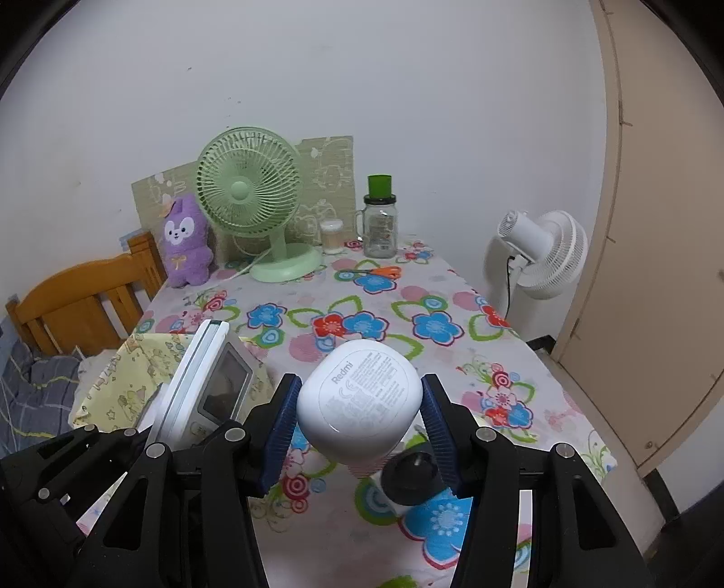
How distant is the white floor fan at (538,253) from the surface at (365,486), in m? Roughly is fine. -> 0.74 m.
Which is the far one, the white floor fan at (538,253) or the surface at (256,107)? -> The white floor fan at (538,253).
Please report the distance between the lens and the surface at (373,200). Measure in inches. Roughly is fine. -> 22 in.
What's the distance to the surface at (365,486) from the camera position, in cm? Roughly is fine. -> 23 cm.
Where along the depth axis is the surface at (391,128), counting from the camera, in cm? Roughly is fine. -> 59 cm.
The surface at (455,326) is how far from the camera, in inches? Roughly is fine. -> 17 in.
